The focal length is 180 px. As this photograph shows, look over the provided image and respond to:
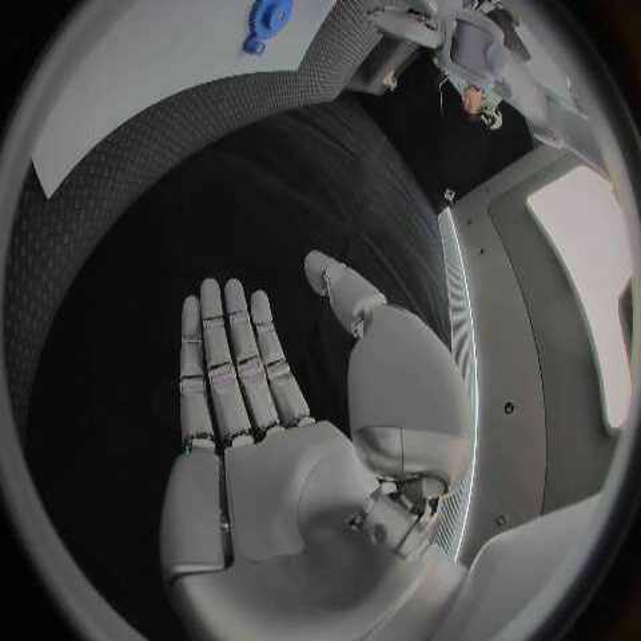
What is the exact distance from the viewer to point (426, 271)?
151.7 centimetres

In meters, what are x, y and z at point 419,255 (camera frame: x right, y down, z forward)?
(1.006, -0.486, 1.515)

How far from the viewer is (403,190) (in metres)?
1.744

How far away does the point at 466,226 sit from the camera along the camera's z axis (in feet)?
6.055

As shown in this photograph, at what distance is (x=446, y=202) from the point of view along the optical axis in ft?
7.645

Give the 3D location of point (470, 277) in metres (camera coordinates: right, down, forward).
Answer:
(1.742, -0.374, 1.543)

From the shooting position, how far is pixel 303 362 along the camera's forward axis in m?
0.616

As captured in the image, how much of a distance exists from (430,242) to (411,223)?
0.483 metres

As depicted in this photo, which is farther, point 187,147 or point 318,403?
point 318,403

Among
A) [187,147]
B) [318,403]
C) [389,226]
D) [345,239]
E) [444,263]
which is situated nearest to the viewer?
[187,147]

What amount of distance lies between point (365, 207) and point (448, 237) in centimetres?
200.7

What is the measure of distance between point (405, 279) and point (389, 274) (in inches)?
8.58

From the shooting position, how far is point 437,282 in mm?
1648

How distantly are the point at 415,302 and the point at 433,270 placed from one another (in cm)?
73.4

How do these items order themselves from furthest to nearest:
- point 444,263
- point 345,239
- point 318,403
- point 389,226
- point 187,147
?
point 444,263 → point 389,226 → point 345,239 → point 318,403 → point 187,147

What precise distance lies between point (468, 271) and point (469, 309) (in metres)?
0.453

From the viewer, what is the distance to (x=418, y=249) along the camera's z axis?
1532mm

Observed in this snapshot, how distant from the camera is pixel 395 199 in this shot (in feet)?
4.926

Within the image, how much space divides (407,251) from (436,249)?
1.009 metres

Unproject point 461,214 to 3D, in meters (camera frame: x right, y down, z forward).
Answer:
(2.239, -1.283, 2.029)

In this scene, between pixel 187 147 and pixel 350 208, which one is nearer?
pixel 187 147

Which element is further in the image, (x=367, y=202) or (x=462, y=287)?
(x=462, y=287)

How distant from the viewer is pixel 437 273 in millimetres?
1728
